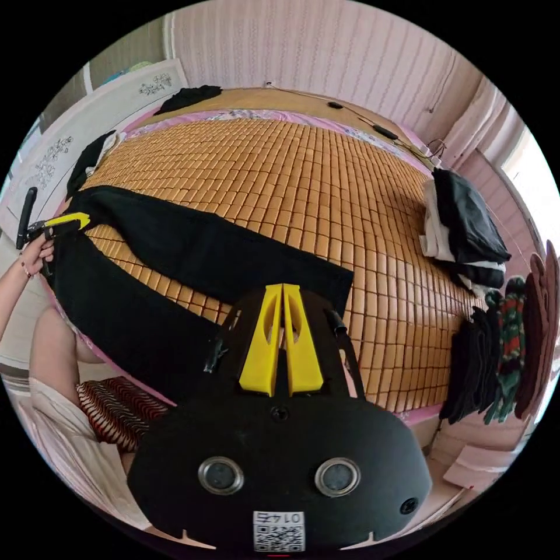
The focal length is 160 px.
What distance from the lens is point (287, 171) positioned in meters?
0.336

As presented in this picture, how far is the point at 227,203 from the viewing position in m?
0.294

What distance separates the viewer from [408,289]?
0.866ft

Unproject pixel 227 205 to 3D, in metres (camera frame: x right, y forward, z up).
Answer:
(-0.108, 0.292, 0.160)

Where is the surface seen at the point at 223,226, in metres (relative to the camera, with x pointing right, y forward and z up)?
(-0.103, 0.268, 0.106)

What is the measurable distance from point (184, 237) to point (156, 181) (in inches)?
10.20

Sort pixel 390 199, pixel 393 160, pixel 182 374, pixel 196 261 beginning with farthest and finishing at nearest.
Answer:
pixel 393 160
pixel 390 199
pixel 196 261
pixel 182 374

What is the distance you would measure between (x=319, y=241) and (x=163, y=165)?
51.1 centimetres

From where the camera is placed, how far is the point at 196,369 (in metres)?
0.195

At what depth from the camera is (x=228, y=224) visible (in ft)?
0.888

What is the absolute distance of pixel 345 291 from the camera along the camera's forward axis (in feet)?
0.820

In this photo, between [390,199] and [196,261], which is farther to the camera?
[390,199]

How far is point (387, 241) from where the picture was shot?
0.292 m

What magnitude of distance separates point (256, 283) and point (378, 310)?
20.7 cm

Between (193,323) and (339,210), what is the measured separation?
33.7cm

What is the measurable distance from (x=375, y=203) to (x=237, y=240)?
0.336 meters

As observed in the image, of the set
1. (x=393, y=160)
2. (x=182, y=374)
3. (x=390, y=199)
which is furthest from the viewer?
(x=393, y=160)

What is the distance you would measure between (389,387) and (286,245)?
301mm

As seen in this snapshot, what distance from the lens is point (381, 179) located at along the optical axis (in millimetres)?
373

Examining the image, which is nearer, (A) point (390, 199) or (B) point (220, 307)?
(B) point (220, 307)

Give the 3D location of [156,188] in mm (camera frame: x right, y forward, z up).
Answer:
(-323, 302, 251)

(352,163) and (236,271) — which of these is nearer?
(236,271)

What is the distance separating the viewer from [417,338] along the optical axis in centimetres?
23.7
